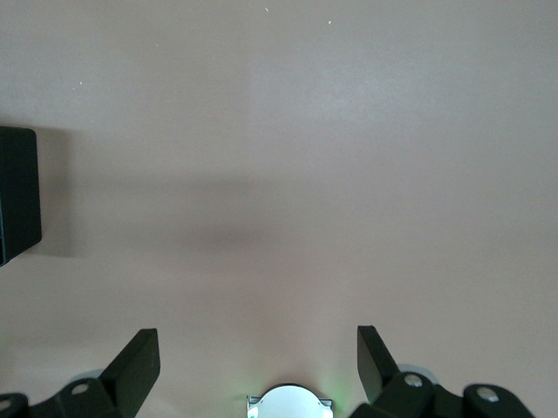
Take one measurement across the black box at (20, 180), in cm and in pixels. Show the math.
True size ~ 22.5 cm
Edge pixels: (20, 128), (20, 252)
Size in pixels = 252 - 128 = 124 px
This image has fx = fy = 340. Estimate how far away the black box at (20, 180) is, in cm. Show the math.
Distance from the camera = focal length * true size / size in pixels = 340 * 22.5 / 124 = 61.7 cm
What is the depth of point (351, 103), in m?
0.59
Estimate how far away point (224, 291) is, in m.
0.69
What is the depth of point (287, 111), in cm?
60.3
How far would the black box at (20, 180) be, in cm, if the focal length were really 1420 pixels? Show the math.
Distance from the camera = focal length * true size / size in pixels = 1420 * 22.5 / 124 = 257.7 cm
